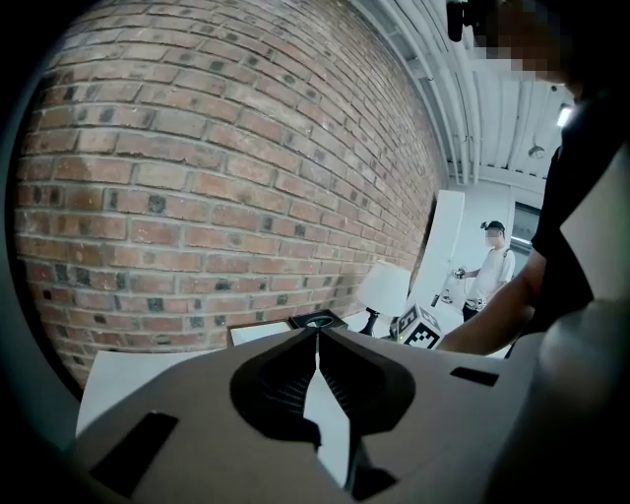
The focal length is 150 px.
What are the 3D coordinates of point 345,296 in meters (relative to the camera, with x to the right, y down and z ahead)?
(0.151, 0.222, 0.713)

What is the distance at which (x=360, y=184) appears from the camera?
55.6 cm

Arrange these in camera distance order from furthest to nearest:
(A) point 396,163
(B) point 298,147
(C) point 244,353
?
(A) point 396,163 > (B) point 298,147 > (C) point 244,353

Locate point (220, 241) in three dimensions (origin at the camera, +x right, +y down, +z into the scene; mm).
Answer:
(-225, -25, 319)

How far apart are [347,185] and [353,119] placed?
0.867ft

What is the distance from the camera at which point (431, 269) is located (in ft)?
4.062

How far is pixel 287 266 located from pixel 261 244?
0.114 metres

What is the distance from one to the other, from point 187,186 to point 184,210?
0.166ft

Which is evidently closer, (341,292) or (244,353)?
(244,353)

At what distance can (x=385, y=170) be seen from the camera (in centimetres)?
63.6

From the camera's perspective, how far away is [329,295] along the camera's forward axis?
2.069 ft

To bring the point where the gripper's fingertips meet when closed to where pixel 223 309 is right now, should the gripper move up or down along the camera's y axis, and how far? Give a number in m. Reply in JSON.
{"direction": "down", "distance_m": 0.108}

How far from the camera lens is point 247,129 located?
0.900ft

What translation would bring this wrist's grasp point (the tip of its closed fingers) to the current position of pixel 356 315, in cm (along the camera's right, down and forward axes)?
(24.4, 32.5, 72.0)

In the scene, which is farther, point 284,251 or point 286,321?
point 286,321

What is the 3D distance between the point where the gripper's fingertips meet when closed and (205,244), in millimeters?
330

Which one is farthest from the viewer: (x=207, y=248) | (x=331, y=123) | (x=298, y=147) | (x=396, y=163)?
(x=396, y=163)

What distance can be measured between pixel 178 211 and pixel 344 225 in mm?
512

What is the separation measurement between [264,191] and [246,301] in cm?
31.2

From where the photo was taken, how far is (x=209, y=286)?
12.90 inches

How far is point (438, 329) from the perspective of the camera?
19.9 centimetres

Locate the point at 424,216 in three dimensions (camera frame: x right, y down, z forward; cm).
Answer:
(106.6, -35.0, 123.0)

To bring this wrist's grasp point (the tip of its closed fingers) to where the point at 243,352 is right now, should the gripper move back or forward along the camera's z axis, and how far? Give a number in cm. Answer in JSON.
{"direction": "back", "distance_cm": 4.8}

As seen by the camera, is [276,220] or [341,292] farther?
[341,292]

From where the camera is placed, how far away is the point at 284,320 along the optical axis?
50.0cm

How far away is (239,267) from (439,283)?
1.639 meters

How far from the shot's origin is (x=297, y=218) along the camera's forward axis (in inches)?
16.99
